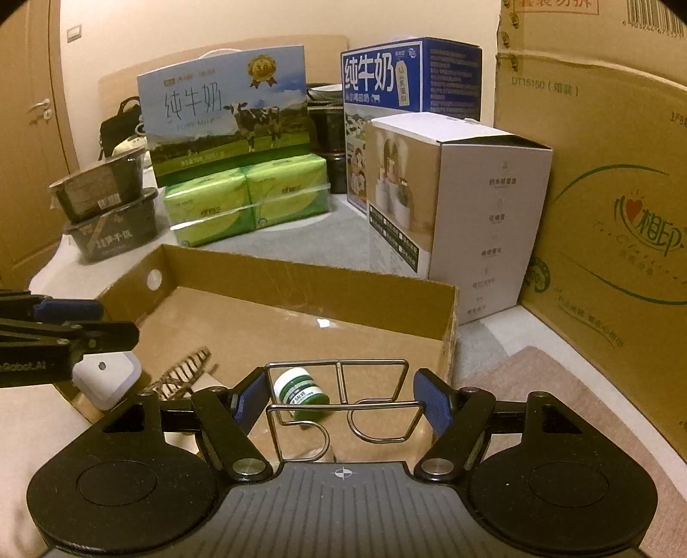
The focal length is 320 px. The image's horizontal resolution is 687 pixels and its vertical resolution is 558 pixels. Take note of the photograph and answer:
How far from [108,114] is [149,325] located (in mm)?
1470

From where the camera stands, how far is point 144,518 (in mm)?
36

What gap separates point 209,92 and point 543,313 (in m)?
0.551

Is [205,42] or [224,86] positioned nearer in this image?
[224,86]

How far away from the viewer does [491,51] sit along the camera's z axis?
735 millimetres

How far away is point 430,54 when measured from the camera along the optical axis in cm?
26.2

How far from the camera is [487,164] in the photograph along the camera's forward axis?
212 mm

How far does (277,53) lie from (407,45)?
0.237m

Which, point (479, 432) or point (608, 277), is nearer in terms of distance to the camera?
point (479, 432)

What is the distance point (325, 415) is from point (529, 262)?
0.260 metres

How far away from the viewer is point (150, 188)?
512 millimetres

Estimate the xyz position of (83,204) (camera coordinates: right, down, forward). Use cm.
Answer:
(-45.3, -16.3, 41.0)

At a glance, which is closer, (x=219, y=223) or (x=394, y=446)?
(x=394, y=446)

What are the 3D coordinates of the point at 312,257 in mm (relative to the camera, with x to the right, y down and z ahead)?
(-41, -54, 428)

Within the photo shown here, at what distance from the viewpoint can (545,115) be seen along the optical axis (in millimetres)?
219

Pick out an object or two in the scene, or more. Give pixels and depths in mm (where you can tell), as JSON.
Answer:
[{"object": "bent metal wire rack", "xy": [344, 404]}, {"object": "brown mat", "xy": [573, 386], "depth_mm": 235}, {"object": "patterned hair clip", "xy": [180, 368], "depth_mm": 245}, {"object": "white plastic box", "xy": [107, 378], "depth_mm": 224}, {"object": "small green-and-white jar", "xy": [300, 393], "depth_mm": 222}, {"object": "shallow open cardboard tray", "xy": [300, 282], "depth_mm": 306}]

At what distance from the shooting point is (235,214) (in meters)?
0.470

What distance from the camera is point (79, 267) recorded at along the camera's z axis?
460mm
